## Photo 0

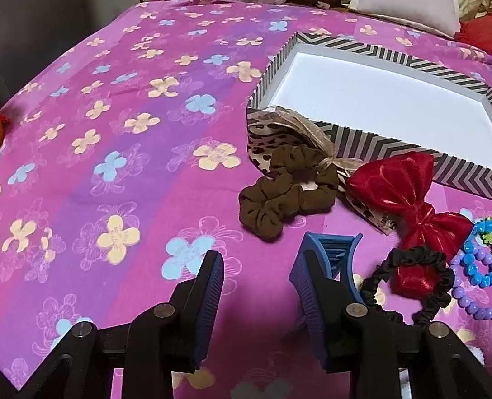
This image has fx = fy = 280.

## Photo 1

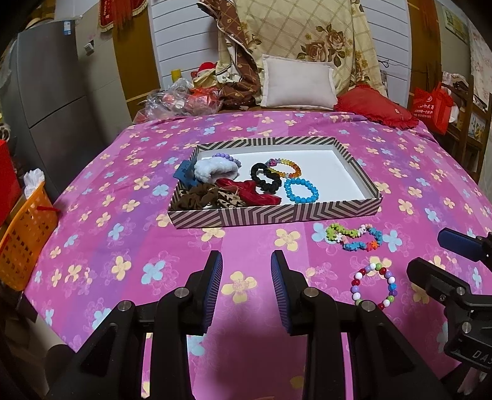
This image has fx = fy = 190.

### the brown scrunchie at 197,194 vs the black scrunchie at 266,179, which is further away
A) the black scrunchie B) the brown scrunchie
A) the black scrunchie

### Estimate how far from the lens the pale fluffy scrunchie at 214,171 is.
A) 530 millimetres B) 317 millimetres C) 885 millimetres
B) 317 millimetres

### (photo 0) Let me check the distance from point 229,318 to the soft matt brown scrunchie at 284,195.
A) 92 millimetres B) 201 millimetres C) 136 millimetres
A) 92 millimetres

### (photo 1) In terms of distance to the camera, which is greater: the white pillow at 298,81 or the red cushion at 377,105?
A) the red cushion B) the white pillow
B) the white pillow

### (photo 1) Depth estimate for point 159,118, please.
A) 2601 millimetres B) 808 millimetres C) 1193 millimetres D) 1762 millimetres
B) 808 millimetres

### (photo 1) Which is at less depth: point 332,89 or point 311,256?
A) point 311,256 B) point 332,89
A) point 311,256

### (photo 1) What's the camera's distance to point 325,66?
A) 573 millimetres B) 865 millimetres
B) 865 millimetres

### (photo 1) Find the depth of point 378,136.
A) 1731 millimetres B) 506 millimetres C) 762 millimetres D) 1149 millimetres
B) 506 millimetres

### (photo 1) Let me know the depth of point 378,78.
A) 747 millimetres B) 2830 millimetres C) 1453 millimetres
A) 747 millimetres

